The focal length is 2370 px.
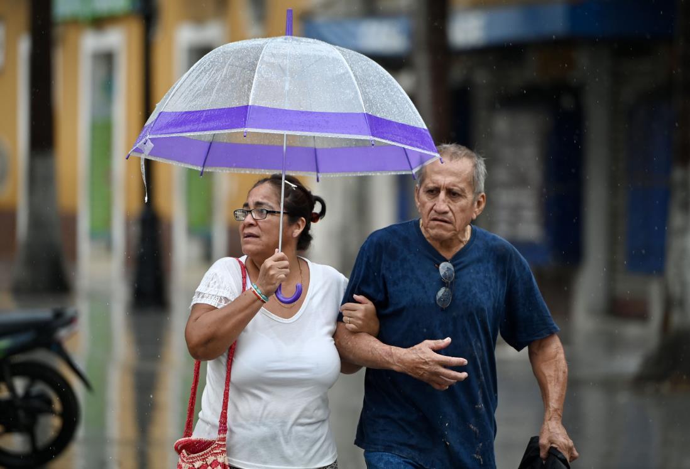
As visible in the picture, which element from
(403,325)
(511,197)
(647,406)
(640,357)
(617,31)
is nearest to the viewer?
(403,325)

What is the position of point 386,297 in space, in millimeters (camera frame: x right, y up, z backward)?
(153, -230, -8680)

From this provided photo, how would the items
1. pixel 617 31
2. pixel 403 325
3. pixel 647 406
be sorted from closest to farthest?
1. pixel 403 325
2. pixel 647 406
3. pixel 617 31

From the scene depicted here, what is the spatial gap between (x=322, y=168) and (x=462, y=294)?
1167 millimetres

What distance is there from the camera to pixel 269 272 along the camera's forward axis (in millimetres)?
7969

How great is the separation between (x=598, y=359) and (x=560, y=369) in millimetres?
17252

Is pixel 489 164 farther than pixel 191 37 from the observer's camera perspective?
No

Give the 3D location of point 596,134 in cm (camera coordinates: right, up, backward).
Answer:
(364, 145, -3428)

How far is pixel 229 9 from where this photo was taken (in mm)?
48562

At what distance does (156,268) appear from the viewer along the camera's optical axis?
34781mm

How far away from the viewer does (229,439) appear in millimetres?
8242

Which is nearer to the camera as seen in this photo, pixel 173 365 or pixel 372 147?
pixel 372 147

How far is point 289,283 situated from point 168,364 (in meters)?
15.4

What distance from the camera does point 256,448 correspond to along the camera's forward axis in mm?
8195

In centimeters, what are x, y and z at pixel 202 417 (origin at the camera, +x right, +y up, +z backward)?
(-50, -64, -833)

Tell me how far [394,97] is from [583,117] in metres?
26.4

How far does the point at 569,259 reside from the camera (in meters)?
35.4

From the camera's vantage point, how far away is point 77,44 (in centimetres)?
5991

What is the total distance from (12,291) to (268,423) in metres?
30.4

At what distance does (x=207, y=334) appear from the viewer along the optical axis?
25.9 feet

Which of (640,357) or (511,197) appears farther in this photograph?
(511,197)

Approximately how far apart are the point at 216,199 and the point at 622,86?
1805cm

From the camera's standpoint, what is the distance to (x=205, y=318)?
7.97 metres
